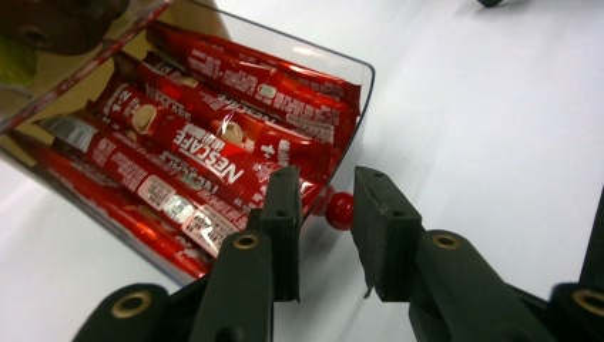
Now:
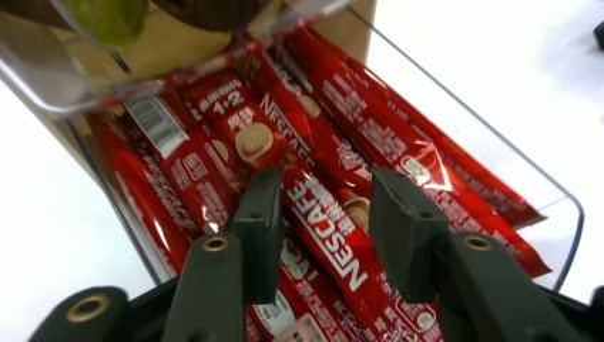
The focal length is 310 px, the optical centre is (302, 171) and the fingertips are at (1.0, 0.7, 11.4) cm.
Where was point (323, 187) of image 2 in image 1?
[197, 127]
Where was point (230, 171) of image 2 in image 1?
[136, 144]
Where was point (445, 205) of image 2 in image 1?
[290, 105]
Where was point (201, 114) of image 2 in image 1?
[108, 118]
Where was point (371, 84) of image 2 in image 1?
[225, 48]
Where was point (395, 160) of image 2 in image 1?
[253, 91]
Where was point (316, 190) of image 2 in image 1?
[192, 130]
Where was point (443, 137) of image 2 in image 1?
[282, 62]
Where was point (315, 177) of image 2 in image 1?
[190, 123]
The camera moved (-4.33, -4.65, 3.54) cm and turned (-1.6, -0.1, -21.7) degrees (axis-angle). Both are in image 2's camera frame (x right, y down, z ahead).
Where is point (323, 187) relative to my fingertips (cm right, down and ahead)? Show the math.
In image 1: (197, 127)
Lens distortion: small
With the camera's turn undone = (197, 127) rotated by (1.6, 0.1, 21.7) degrees = (222, 82)
Disparity in y = 82 - 187 = -105 px
Pixels from centre = 82 - 171 = -89 px
Depth = (focal length × move down - pixels from centre × move ahead) / disparity = (310 × (-4.65) - (-89) × 3.54) / (-105) = (-1441.5 - (-315.06)) / (-105) = -1126.44 / (-105) = 10.7 cm
Right of the camera = (x - centre x) × depth / focal length = (323 - 302) × 10.7 / 310 = 0.7 cm
Down from the camera = (y - centre y) × depth / focal length = (187 - 171) × 10.7 / 310 = 0.6 cm
Offset = (right, down, depth) - fingertips = (0.7, 0.6, 10.7) - (1.0, 0.7, 11.4) = (-0.3, -0.1, -0.7) cm
Would the fingertips close on that exact spot? yes
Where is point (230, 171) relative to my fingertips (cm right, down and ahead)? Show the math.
In image 1: (136, 144)
Lens distortion: small
With the camera's turn undone = (136, 144) rotated by (1.6, 0.1, 21.7) degrees = (159, 76)
Disparity in y = 76 - 171 = -95 px
Pixels from centre = 76 - 171 = -95 px
Depth = (focal length × move down - pixels from centre × move ahead) / disparity = (310 × (-4.65) - (-95) × 3.54) / (-95) = (-1441.5 - (-336.3)) / (-95) = -1105.2 / (-95) = 11.6 cm
Right of the camera = (x - centre x) × depth / focal length = (230 - 302) × 11.6 / 310 = -2.7 cm
Down from the camera = (y - centre y) × depth / focal length = (171 - 171) × 11.6 / 310 = 0.0 cm
Offset = (right, down, depth) - fingertips = (-2.7, 0.0, 11.6) - (1.0, 0.7, 11.4) = (-3.7, -0.7, 0.2) cm
Would the fingertips close on that exact spot? maybe
